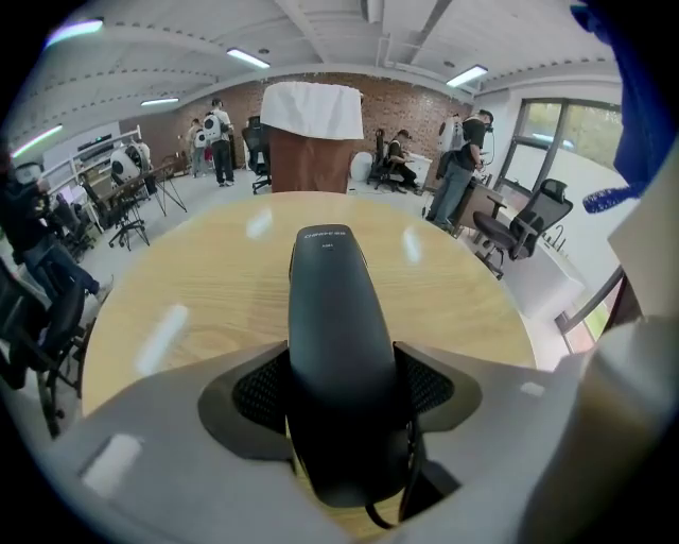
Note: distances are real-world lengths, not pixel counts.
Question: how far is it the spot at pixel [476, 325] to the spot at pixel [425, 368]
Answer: about 13.7 cm

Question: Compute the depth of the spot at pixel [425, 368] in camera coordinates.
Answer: about 7.1 cm

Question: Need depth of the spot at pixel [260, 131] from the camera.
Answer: about 154.9 cm

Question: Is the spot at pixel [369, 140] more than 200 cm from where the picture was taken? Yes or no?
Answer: yes

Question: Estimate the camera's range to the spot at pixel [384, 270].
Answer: about 19.8 cm

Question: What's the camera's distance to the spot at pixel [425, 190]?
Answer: about 328.1 cm

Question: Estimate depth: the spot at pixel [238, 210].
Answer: about 26.7 cm

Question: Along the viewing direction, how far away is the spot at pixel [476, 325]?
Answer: about 14.8 cm

